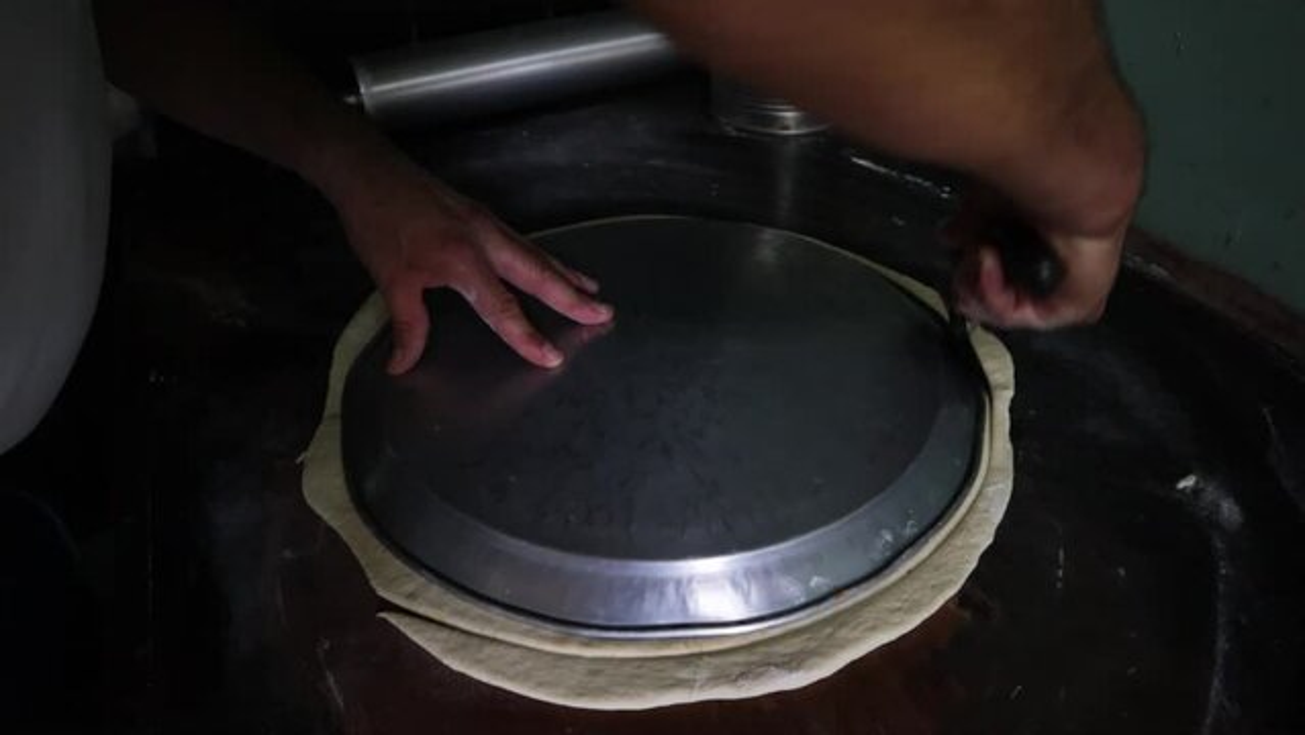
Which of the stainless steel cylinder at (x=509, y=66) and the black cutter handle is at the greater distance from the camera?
stainless steel cylinder
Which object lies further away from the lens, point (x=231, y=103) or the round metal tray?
point (x=231, y=103)
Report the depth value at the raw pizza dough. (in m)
1.12
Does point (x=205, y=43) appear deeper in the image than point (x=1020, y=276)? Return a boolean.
True
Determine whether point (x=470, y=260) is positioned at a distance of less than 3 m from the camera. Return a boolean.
True
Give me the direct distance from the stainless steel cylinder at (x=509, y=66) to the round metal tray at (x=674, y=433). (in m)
0.46
